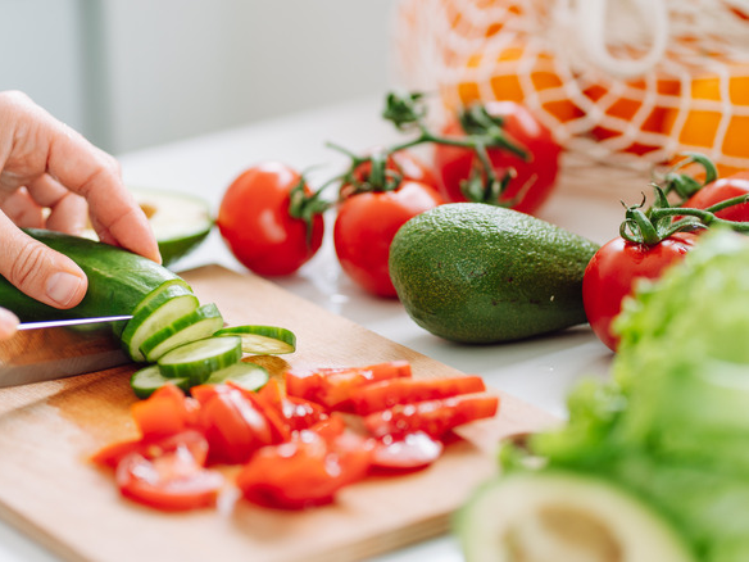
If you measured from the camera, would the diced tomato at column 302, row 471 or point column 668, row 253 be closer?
diced tomato at column 302, row 471
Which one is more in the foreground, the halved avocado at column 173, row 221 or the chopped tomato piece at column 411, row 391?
chopped tomato piece
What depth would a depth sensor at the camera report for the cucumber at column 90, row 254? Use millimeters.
833
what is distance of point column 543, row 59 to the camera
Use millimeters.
1035
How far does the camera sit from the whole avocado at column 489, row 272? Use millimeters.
786
